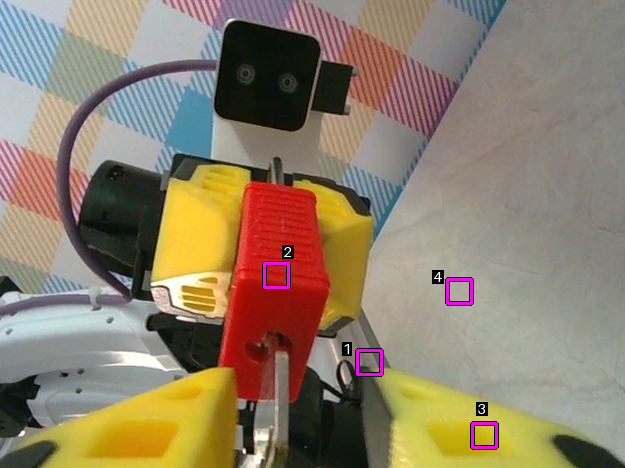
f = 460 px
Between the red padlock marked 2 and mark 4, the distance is 392 mm.
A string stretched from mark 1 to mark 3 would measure 501 mm.
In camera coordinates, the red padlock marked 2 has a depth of 96 mm.
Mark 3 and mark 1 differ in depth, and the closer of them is mark 3.
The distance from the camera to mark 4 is 456 mm.
